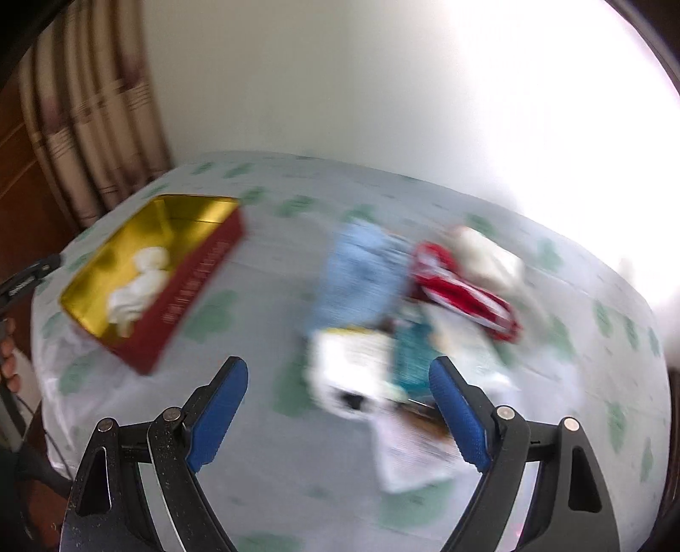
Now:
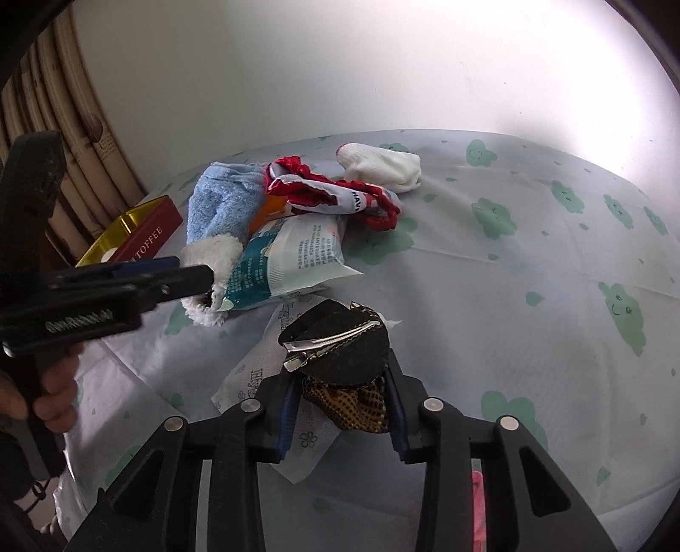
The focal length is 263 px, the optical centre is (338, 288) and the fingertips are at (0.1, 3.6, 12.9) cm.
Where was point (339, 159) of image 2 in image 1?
[459, 248]
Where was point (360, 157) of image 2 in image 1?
[481, 256]
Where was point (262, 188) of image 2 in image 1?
[409, 271]
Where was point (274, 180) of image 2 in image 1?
[432, 271]
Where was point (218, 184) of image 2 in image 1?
[374, 260]
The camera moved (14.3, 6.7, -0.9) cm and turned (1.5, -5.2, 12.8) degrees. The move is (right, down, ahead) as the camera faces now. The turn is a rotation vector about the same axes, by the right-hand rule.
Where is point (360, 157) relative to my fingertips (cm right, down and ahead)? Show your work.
Match in image 1: (481, 256)
Lens distortion: too large to triangulate
Depth ≈ 24.3 cm
Right of the camera ≈ 2.2 cm
Down from the camera ≈ -13.4 cm
From the fingertips = (right, down, depth) - fingertips = (2.2, -13.4, 24.3) - (0.1, 3.6, 12.9) = (2.1, -17.0, 11.4) cm
Between the fingers? no
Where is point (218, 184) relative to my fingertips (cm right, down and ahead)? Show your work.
Match in image 1: (374, 260)
Lens distortion: too large to triangulate
Depth ≈ 20.0 cm
Right of the camera ≈ -10.6 cm
Down from the camera ≈ -9.1 cm
From the fingertips = (right, down, depth) - fingertips = (-10.6, -9.1, 20.0) - (0.1, 3.6, 12.9) = (-10.7, -12.7, 7.1) cm
Between the fingers? no
